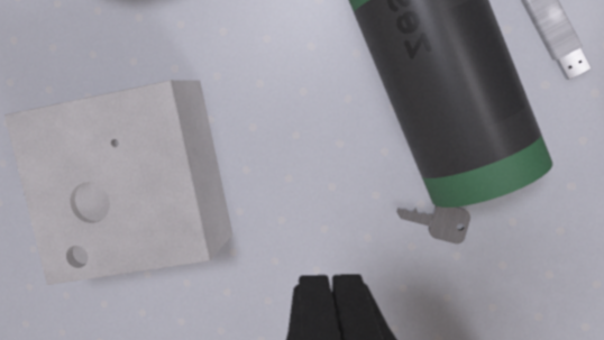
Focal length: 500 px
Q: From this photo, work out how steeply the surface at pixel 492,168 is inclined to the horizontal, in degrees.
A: 2°
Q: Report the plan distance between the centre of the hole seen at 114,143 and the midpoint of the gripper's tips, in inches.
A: 4.7 in
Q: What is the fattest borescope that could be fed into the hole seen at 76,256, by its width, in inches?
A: 0.5 in
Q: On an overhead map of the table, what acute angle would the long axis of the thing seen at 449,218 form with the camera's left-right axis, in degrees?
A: 13°
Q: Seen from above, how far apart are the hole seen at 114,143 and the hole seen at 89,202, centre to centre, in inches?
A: 1.4 in
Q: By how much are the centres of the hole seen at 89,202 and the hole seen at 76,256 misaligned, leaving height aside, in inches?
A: 1.2 in
